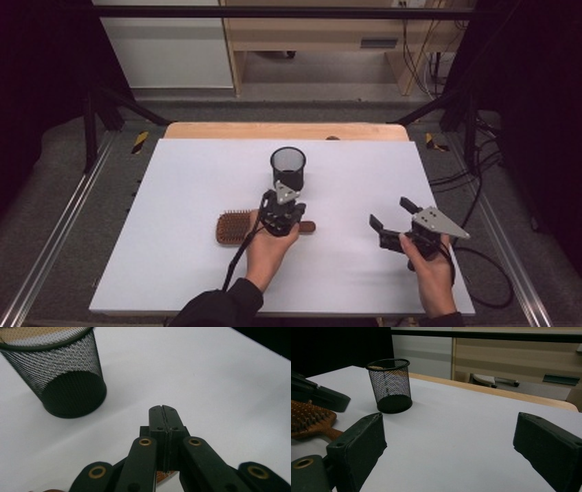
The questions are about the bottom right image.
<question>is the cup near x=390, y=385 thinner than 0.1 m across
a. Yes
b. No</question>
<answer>a. Yes</answer>
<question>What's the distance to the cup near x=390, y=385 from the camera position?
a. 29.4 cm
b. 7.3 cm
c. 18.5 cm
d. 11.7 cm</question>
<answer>a. 29.4 cm</answer>
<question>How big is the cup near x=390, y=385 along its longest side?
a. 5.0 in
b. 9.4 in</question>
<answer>a. 5.0 in</answer>
